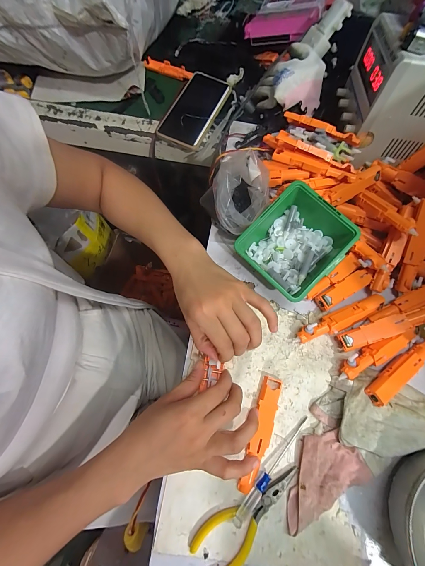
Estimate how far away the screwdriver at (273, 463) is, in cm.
27.6
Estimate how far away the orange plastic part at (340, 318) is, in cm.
32.8
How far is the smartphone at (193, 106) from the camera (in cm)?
46.4
